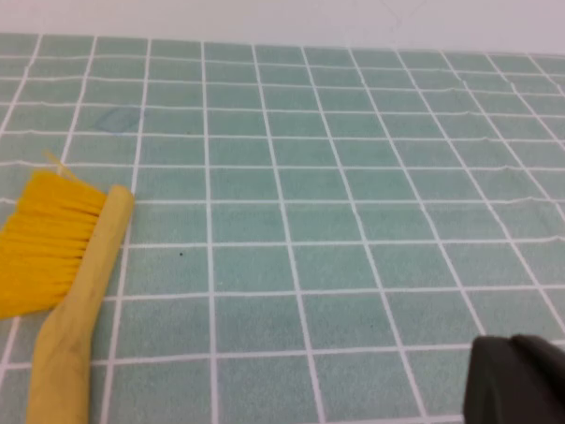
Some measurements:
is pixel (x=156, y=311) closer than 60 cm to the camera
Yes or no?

Yes.

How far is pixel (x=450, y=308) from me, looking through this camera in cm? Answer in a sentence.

The z-distance from the camera to pixel (x=450, y=308) is 32.3 cm.

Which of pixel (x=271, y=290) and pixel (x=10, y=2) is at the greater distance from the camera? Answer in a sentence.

Ranking pixel (x=271, y=290) and pixel (x=10, y=2) by depth, the farther comes out as pixel (x=10, y=2).

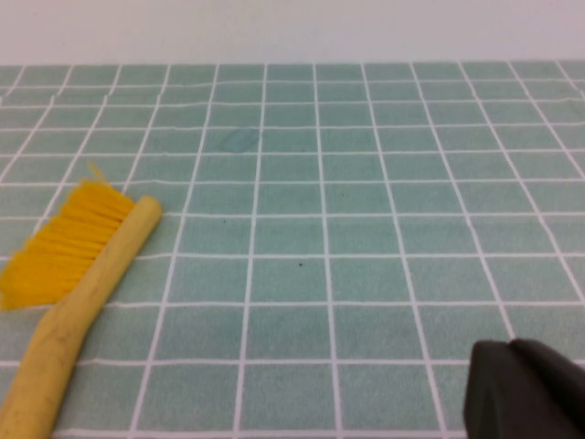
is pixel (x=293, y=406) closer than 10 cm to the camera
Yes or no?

No.

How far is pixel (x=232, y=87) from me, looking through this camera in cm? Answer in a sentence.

The z-distance from the camera to pixel (x=232, y=87) is 53.0 cm.

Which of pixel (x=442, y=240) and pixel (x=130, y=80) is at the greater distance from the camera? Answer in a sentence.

Ranking pixel (x=442, y=240) and pixel (x=130, y=80) by depth, the farther comes out as pixel (x=130, y=80).

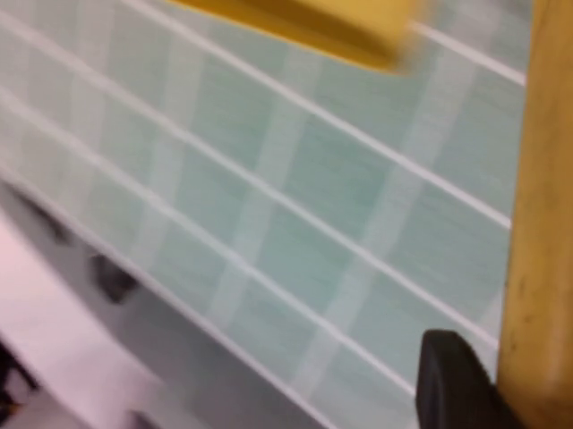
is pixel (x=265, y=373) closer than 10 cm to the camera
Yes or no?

No.

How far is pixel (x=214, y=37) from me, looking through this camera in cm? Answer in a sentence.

The z-distance from the camera to pixel (x=214, y=37) is 20.8 cm.

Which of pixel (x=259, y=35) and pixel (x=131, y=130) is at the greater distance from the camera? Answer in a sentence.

Ranking pixel (x=259, y=35) and pixel (x=131, y=130) by depth, the farther comes out as pixel (x=131, y=130).

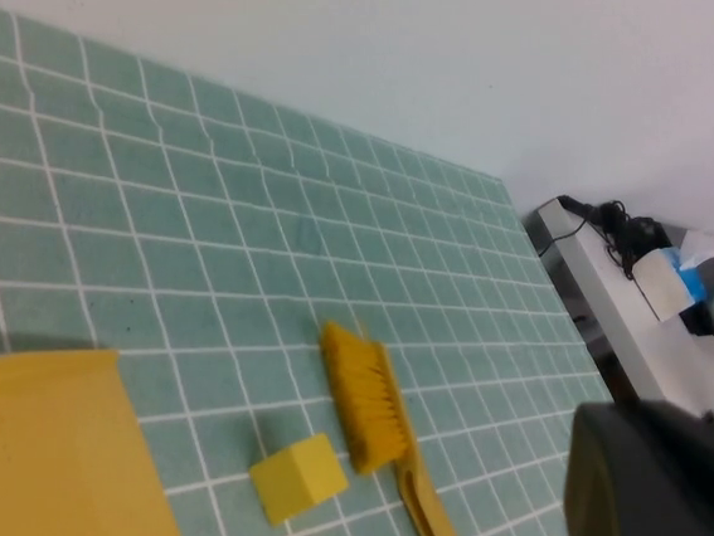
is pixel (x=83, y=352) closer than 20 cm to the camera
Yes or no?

No.

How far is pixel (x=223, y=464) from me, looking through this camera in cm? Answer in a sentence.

The z-distance from the camera to pixel (x=223, y=464) is 44.4 cm.

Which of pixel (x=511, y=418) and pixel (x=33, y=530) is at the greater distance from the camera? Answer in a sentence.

Ranking pixel (x=511, y=418) and pixel (x=33, y=530) by depth, the farther comes out as pixel (x=511, y=418).

